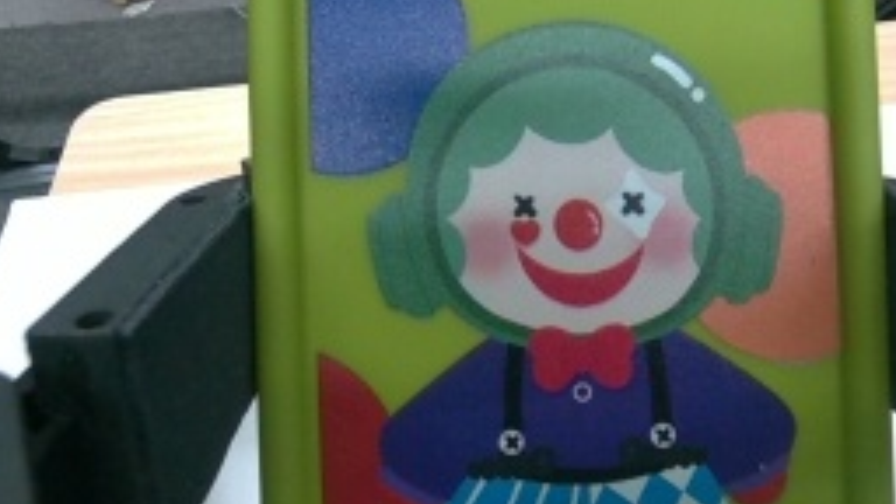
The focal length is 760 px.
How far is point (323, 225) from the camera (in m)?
0.08
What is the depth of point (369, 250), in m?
0.08
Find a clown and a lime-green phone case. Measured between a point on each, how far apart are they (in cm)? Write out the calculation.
Clown: pixel (579, 218), depth ≈ 8.4 cm
Lime-green phone case: pixel (568, 173), depth ≈ 8.4 cm
Offset across the image ≈ 0.5 cm
Depth offset = 8.4 - 8.4 = 0.0 cm
Distance = √(offset across the image² + depth offset²) = √(0.5² + 0.0²) = 0.5 cm
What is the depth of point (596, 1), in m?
0.09
